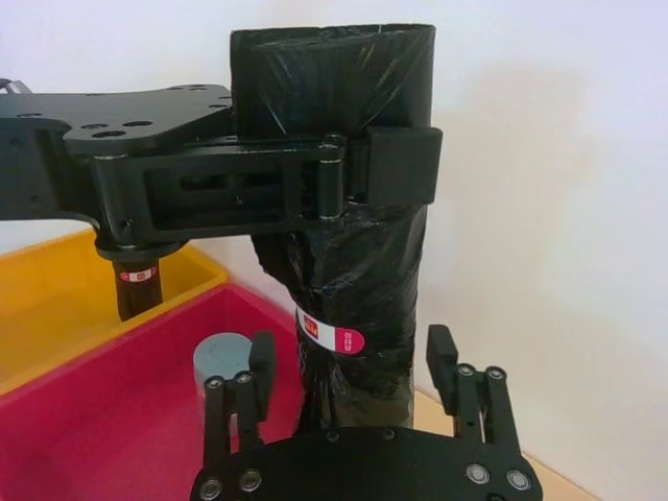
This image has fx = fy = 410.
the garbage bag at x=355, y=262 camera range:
4.3 inches.
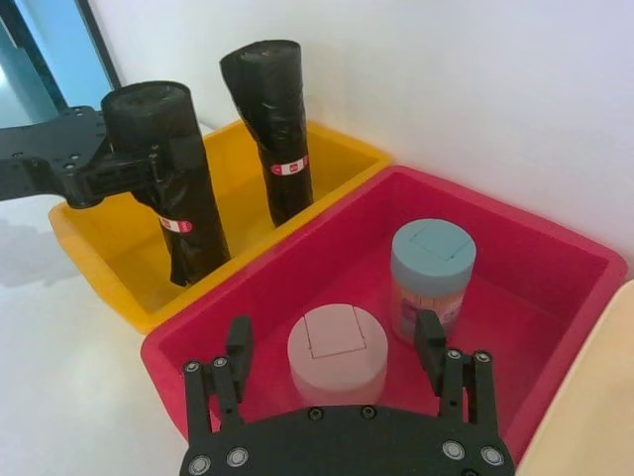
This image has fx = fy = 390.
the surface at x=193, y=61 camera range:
19.9 inches.
